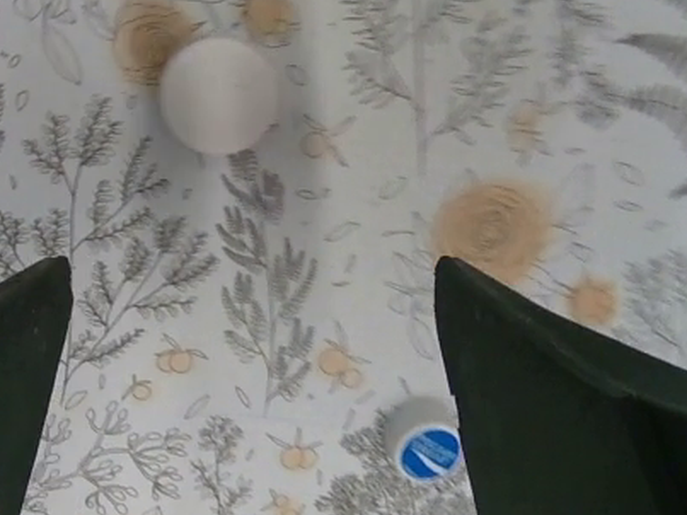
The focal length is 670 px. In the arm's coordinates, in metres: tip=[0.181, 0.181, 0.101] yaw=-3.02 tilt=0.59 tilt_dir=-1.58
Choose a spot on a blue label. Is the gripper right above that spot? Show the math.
Blue label: at (432, 452)
Where the gripper would land: (230, 164)
Offset right in the picture ≈ 0.079 m
Offset up in the picture ≈ -0.115 m
Picture right, in the arm's axes = (cos(yaw), sin(yaw)) = (cos(-3.02), sin(-3.02)) = (-0.993, -0.121)
Picture up, in the arm's axes = (-sin(yaw), cos(yaw)) = (0.121, -0.993)
Move = offset right × picture right + offset up × picture up = 0.079 × (-0.993, -0.121) + (-0.115) × (0.121, -0.993) = (-0.092, 0.105) m
New position = tip + move = (0.181, 0.181) + (-0.092, 0.105) = (0.089, 0.286) m
Distance to move = √((-0.092)² + 0.105²) = 0.140 m
Lined up (within 0.02 m)? 0.140 ≥ 0.02, so no
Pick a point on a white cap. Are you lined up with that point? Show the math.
White cap: at (219, 89)
Where the gripper would land: (230, 164)
Offset right in the picture ≈ -0.004 m
Offset up in the picture ≈ 0.027 m
Picture right, in the arm's axes = (cos(yaw), sin(yaw)) = (cos(-3.02), sin(-3.02)) = (-0.993, -0.121)
Picture up, in the arm's axes = (-sin(yaw), cos(yaw)) = (0.121, -0.993)
Move = offset right × picture right + offset up × picture up = -0.004 × (-0.993, -0.121) + 0.027 × (0.121, -0.993) = (0.007, -0.026) m
New position = tip + move = (0.181, 0.181) + (0.007, -0.026) = (0.188, 0.155) m
Distance to move = √(0.007² + (-0.026)²) = 0.027 m
Lined up (within 0.02 m)? 0.027 ≥ 0.02, so no
